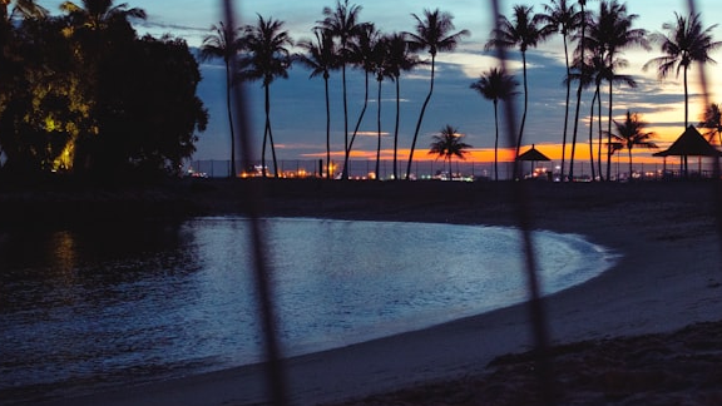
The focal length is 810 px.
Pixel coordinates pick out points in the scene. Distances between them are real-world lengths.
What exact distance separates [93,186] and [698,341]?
3971cm

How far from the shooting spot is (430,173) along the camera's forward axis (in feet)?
213

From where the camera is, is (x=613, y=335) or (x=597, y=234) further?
(x=597, y=234)

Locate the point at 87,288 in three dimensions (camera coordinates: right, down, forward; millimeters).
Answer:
(-4908, 1530, 15170)

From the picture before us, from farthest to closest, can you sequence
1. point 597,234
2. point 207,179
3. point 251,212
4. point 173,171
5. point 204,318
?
point 207,179 > point 173,171 > point 597,234 > point 204,318 > point 251,212

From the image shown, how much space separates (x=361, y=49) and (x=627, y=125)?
2445 cm

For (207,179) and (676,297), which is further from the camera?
(207,179)

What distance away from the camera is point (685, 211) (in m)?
25.0

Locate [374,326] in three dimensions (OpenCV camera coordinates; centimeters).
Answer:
(18, 157, 1048)

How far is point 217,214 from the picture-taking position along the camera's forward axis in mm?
45949

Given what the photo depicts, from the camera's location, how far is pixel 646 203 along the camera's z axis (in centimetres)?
2875

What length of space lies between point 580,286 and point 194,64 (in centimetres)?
3728

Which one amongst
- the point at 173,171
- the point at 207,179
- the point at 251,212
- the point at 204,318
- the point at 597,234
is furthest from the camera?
the point at 207,179

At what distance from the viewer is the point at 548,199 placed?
1346 inches

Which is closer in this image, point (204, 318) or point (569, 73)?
point (204, 318)

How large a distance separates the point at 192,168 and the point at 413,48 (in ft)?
83.5

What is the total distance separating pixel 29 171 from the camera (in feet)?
133

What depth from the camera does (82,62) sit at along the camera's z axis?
1500 inches

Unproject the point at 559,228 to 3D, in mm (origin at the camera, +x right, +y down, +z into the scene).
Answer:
(6598, 850, 26636)

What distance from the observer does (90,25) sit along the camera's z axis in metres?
42.4

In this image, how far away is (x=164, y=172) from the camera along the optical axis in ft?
160

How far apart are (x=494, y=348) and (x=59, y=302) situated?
8.75 meters

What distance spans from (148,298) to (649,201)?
21.1 m
